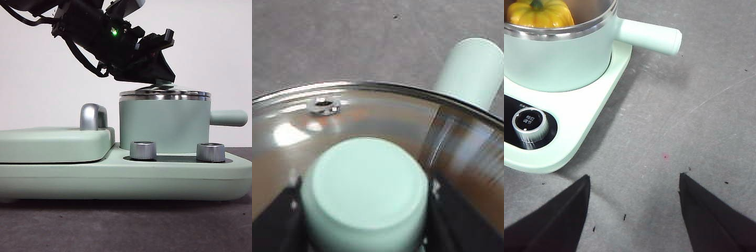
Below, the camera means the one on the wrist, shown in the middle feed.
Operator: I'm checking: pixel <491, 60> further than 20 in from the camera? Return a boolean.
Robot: false
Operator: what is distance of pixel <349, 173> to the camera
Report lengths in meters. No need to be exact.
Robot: I'd estimate 0.11 m.
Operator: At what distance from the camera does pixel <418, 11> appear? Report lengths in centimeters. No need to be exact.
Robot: Its depth is about 50 cm.
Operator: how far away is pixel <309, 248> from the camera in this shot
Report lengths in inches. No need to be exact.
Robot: Its depth is about 4 in.
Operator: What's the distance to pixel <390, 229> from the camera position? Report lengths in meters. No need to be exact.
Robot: About 0.11 m from the camera.
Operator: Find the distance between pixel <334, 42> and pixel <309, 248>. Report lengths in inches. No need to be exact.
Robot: Roughly 14 in.
